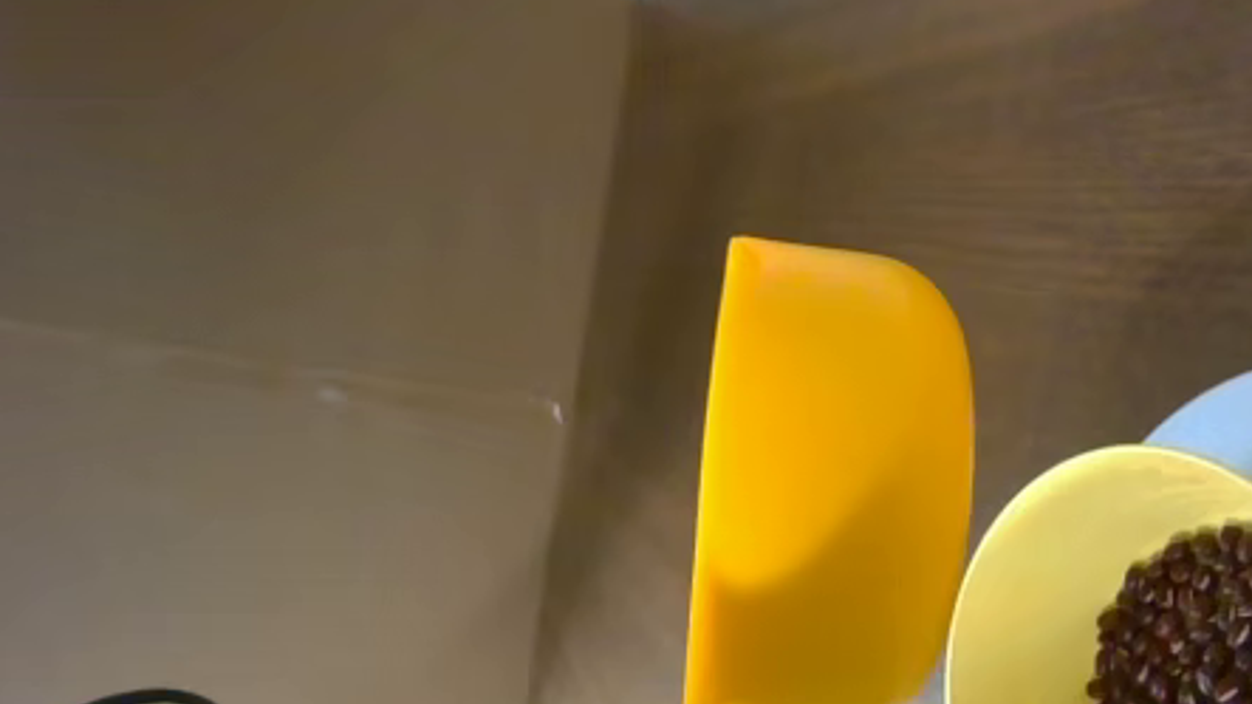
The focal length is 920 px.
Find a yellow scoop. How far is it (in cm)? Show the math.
Pixel: (837, 436)
Opposite edges: (699, 504), (963, 525)
Size in the image = √((963 − 699)² + (525 − 504)²) = 265 px
Actual size ≈ 2.9 cm
Distance = focal length × actual size / size in the image = 920 × 2.9 / 265 = 10.1 cm
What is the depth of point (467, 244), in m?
0.868
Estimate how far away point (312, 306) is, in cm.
83.6
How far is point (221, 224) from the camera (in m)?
0.790
